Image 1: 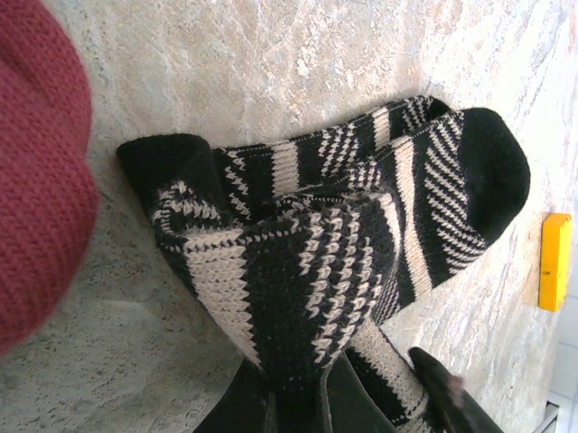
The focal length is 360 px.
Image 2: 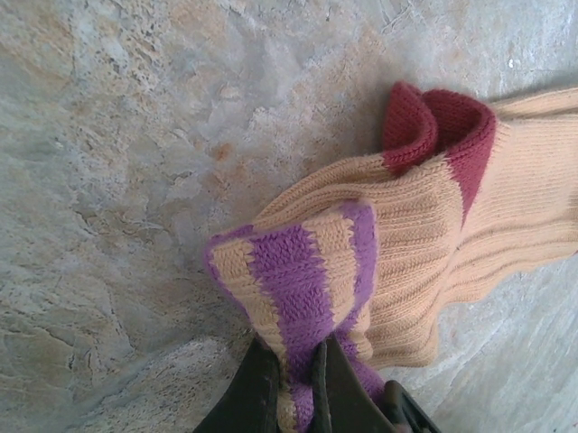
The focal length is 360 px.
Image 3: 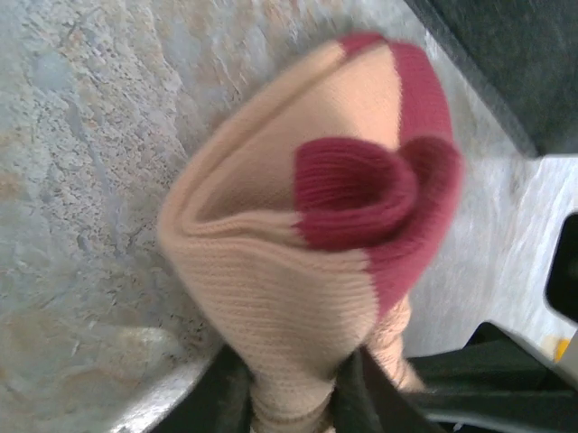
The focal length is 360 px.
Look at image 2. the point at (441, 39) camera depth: 0.115 m.
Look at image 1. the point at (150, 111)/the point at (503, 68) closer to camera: The point at (150, 111).
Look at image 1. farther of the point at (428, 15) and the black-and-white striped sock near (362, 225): The point at (428, 15).
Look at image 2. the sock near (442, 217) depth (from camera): 0.100 m.
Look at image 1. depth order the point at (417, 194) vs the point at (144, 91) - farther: The point at (417, 194).
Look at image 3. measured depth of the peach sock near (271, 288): 0.075 m.
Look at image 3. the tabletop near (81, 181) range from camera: 0.075 m.
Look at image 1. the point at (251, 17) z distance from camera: 0.102 m.
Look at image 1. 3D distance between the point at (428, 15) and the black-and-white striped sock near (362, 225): 0.137 m.
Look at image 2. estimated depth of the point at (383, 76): 0.107 m.
